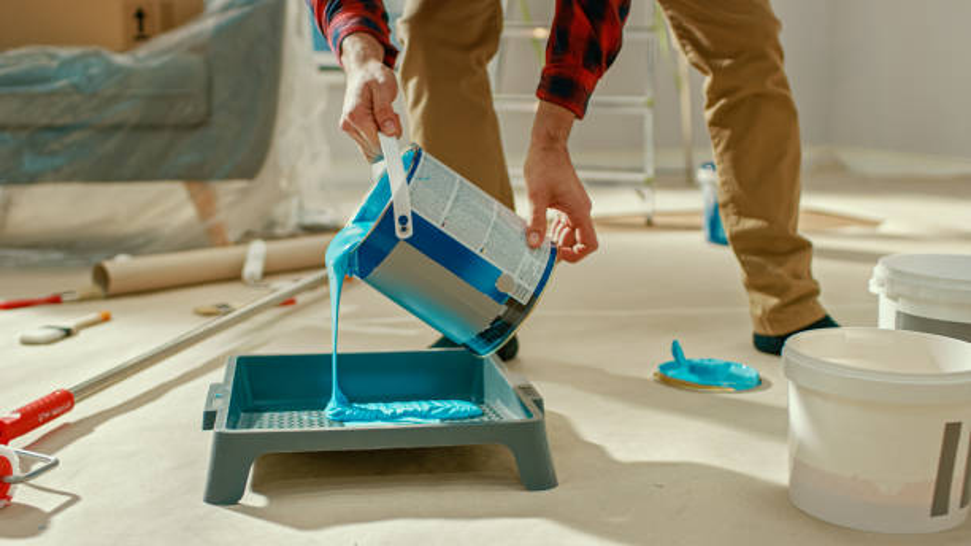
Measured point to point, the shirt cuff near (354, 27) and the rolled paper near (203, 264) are 99.2 cm apart.
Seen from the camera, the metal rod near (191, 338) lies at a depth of 187.1 cm.
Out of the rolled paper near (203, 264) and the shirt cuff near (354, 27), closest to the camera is the shirt cuff.
